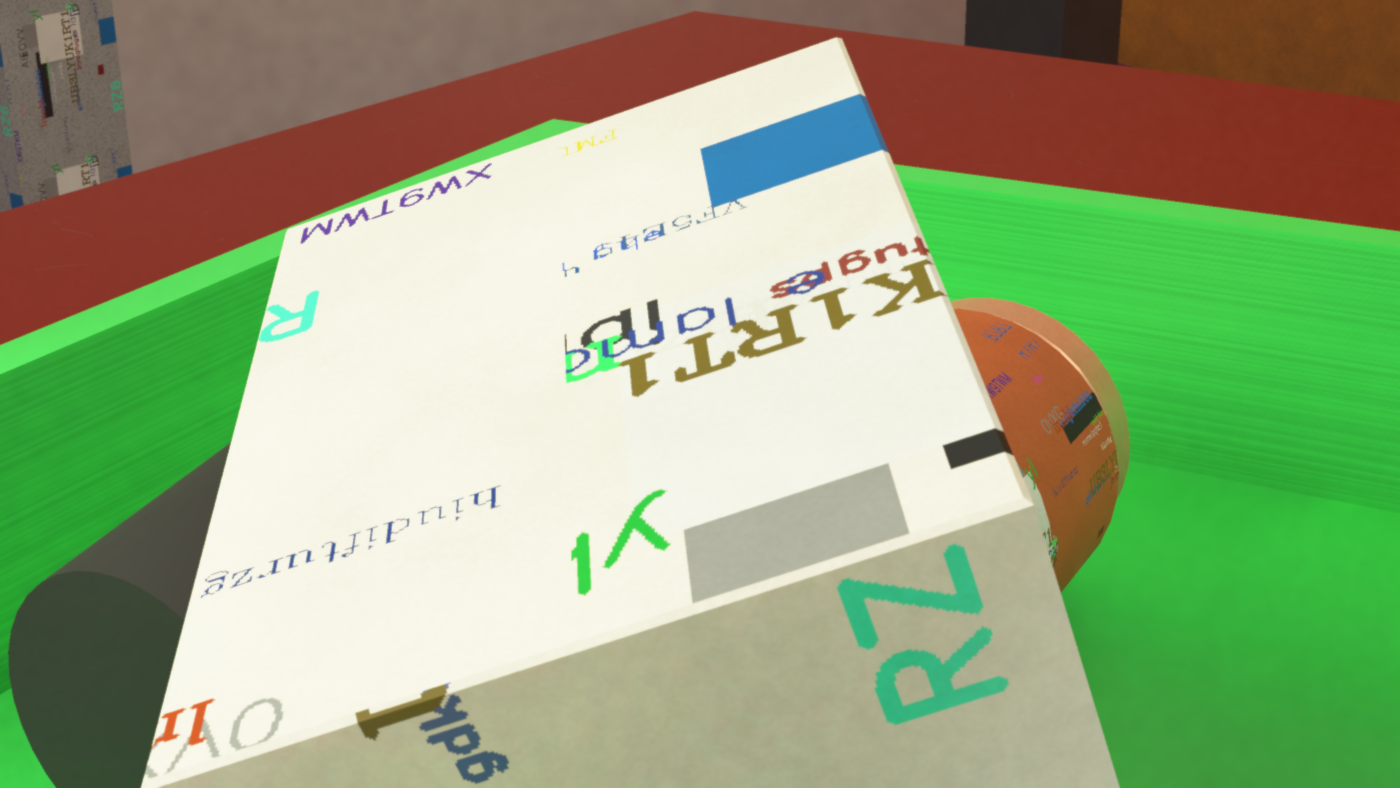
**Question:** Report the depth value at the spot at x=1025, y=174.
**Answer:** 83.0 cm

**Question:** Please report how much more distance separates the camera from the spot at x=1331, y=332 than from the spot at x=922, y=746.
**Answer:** 29.2 cm

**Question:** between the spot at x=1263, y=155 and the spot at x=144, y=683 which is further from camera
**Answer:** the spot at x=1263, y=155

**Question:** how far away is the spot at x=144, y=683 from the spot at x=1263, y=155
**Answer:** 63.7 cm

